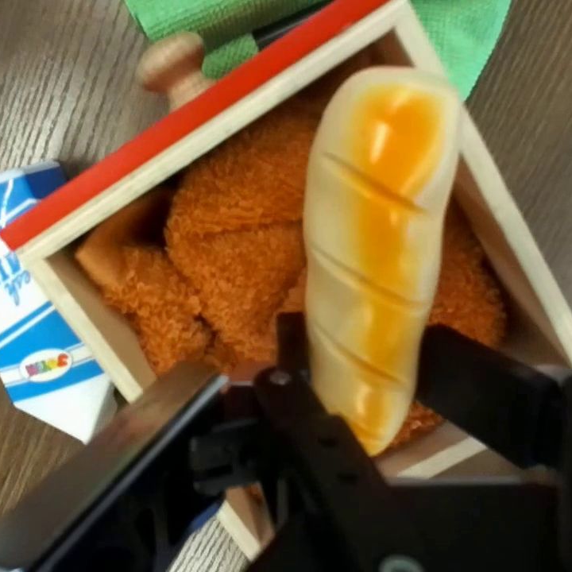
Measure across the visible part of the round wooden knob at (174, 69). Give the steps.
Physical span ~ 2.1 cm
Endpoints: (147, 89), (203, 49)
Span in pixels = sqrt((203 - 147)**2 + (89 - 49)**2) = 69 px
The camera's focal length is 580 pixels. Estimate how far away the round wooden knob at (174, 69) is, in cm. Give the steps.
Depth = focal length * physical span / span in pixels = 580 * 2.1 / 69 = 17.7 cm
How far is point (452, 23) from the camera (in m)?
0.199
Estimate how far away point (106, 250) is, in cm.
16.8
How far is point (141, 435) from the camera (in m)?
0.106
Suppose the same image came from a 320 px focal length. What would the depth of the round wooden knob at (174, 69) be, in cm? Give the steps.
Depth = focal length * physical span / span in pixels = 320 * 2.1 / 69 = 9.7 cm
